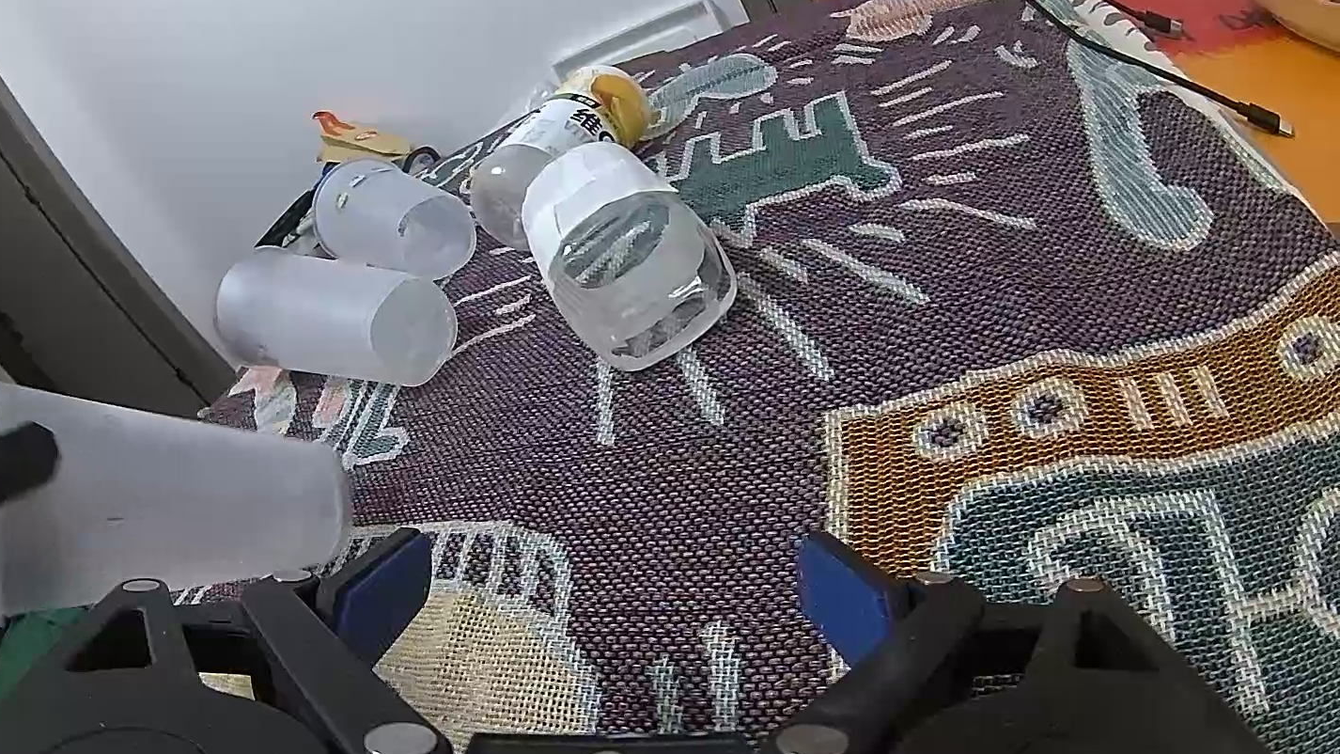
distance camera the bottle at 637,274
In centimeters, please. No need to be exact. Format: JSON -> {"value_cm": 25}
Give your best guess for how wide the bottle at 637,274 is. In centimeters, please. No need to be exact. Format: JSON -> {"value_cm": 6}
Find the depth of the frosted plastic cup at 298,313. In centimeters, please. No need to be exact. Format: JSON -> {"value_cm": 37}
